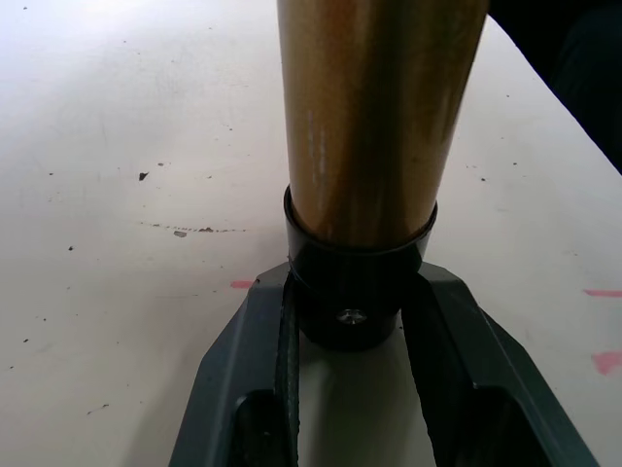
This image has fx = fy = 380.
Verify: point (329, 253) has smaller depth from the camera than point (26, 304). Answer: Yep
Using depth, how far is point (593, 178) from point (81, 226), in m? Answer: 0.165 m
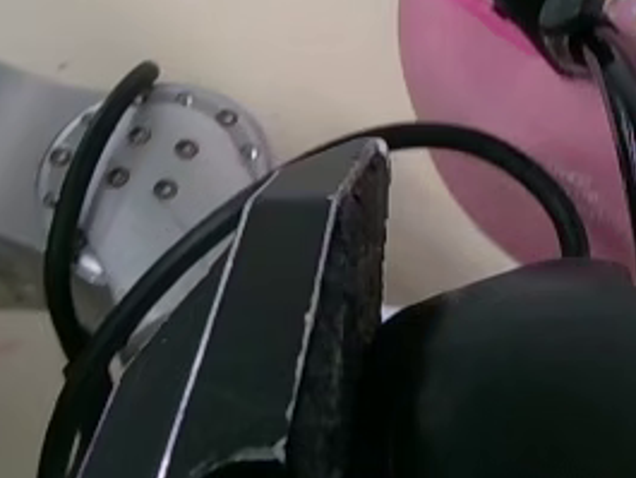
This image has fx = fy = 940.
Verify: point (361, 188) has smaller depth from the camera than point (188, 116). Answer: Yep
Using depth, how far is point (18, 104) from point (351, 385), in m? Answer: 0.194 m
